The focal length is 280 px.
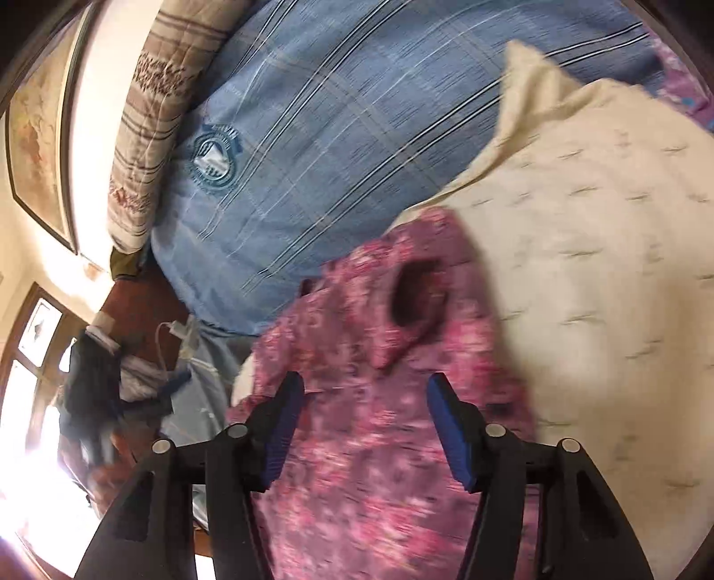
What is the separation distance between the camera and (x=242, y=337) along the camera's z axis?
655 mm

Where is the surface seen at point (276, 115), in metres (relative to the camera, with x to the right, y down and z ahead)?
(-0.121, -0.270, 0.308)

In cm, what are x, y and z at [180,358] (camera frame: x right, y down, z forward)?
(-57.0, 16.1, 72.5)

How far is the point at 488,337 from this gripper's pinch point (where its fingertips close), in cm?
7.8

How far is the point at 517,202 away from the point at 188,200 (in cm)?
57.9

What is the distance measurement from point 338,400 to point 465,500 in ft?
0.526

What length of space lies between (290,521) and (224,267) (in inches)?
19.63

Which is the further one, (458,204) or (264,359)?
(264,359)

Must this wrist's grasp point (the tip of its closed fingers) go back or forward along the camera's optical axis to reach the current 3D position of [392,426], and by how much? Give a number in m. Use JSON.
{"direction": "forward", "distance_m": 0.051}

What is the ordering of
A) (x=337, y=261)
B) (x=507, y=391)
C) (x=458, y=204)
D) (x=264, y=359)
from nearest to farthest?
(x=507, y=391), (x=458, y=204), (x=337, y=261), (x=264, y=359)

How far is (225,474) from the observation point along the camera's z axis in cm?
5.6

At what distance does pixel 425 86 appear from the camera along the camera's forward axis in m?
0.224

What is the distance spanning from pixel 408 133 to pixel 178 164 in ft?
1.494

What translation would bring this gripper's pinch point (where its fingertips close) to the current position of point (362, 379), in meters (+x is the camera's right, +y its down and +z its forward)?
(0.000, 0.028, 0.109)

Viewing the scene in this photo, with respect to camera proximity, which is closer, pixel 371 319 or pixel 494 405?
pixel 494 405

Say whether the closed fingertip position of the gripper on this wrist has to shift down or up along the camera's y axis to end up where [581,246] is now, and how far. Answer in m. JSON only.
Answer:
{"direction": "up", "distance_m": 0.075}

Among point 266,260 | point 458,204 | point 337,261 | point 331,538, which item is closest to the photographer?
point 331,538

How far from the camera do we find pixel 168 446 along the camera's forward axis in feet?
0.199

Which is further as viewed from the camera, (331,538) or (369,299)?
(369,299)

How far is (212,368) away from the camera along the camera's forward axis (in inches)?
24.28

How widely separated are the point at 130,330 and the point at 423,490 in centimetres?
95.1

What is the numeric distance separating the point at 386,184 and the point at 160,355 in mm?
840

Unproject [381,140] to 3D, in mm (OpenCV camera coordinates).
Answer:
(24, -200, 288)

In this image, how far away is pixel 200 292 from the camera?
0.632 meters

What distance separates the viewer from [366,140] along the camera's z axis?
295mm

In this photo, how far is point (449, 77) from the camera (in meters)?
0.206

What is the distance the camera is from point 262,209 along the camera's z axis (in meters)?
0.417
